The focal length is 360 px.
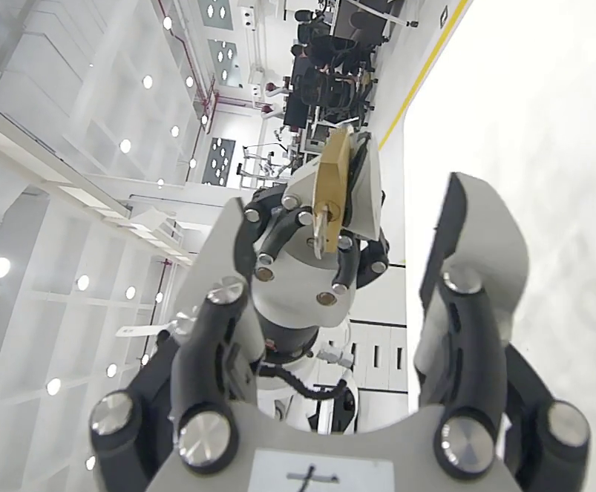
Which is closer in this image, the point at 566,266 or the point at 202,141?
the point at 566,266

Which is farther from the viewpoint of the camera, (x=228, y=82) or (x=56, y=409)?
(x=228, y=82)

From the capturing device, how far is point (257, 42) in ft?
17.404

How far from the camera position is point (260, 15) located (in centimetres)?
507.4

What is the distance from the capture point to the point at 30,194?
383.4cm

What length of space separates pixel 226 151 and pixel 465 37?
18.711 feet

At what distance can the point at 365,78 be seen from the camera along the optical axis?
449.8 centimetres

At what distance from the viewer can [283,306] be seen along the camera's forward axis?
22.4cm

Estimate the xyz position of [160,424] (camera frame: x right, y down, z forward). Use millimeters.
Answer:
(-28, 36, 77)

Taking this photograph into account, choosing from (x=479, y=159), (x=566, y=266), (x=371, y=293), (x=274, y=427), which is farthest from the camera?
(x=371, y=293)

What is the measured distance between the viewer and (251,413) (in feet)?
0.229

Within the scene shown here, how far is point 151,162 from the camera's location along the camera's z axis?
5793 mm

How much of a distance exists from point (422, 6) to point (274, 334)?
3.375 m

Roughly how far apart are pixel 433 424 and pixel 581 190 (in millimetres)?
211

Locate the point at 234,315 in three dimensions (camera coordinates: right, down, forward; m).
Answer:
(-0.015, 0.016, 0.088)

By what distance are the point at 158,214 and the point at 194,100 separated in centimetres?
219.6

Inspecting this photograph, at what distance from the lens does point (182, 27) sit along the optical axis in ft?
18.319

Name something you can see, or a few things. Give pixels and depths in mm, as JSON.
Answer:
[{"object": "key", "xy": [318, 243], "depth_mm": 159}]
